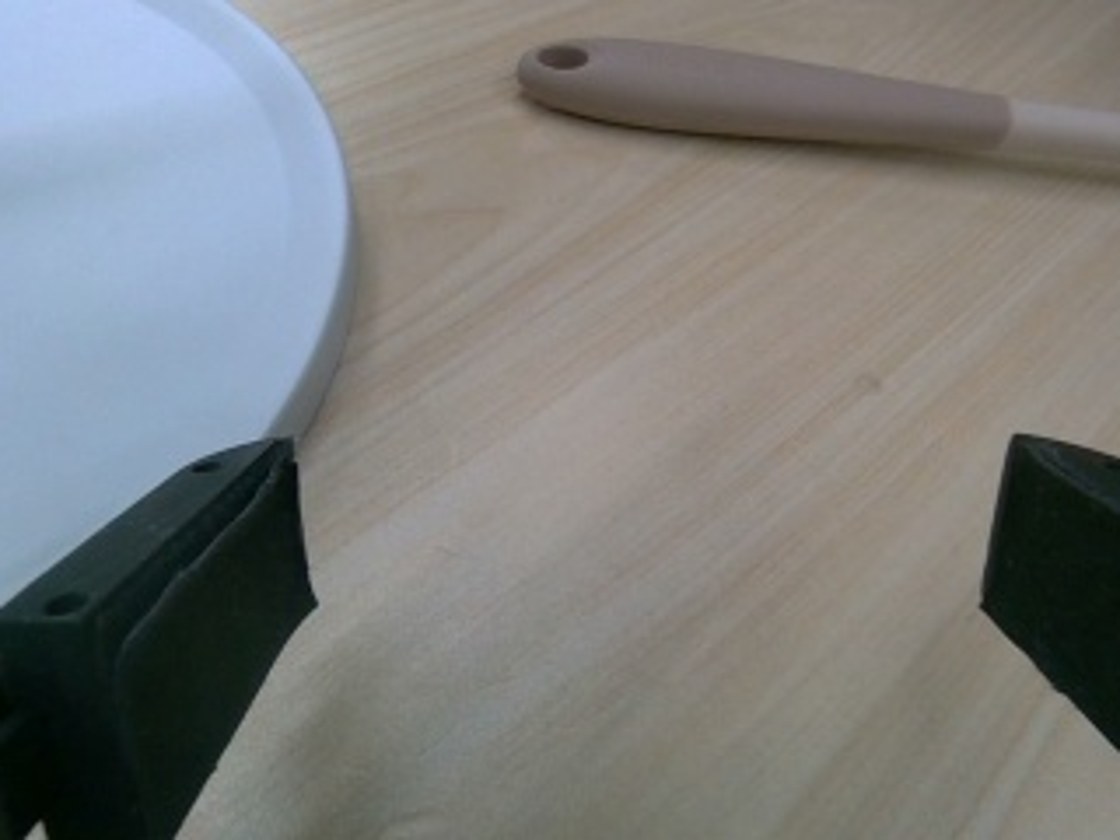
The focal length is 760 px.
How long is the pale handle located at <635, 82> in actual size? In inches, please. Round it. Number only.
5
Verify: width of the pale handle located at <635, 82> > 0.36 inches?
yep
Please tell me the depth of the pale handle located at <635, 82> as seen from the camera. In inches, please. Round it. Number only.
8
